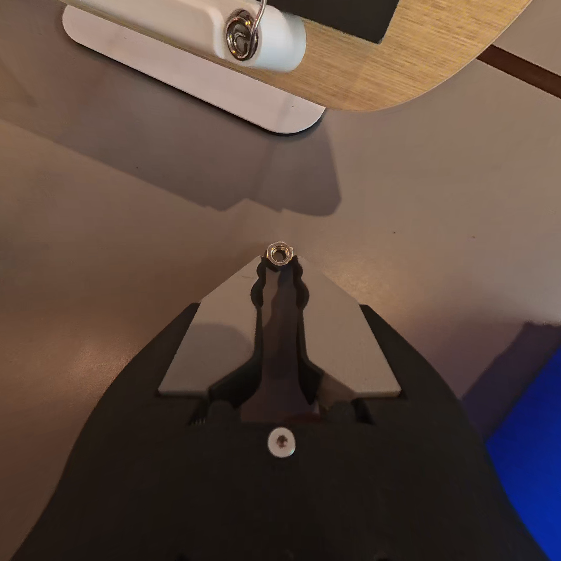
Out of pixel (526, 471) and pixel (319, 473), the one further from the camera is pixel (526, 471).
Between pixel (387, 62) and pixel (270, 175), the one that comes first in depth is pixel (387, 62).
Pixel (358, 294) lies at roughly 0.15 m from the camera.
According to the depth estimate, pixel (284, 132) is 0.17 m from the camera.
